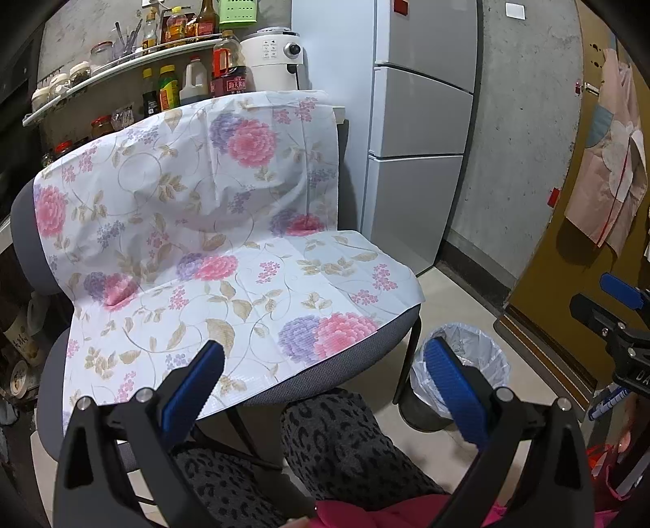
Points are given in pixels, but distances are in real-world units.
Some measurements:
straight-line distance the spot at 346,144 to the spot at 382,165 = 0.158m.
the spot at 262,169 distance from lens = 0.507m.
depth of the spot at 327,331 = 0.383m.
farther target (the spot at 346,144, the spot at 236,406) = The spot at 346,144.
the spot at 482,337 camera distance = 0.586m.
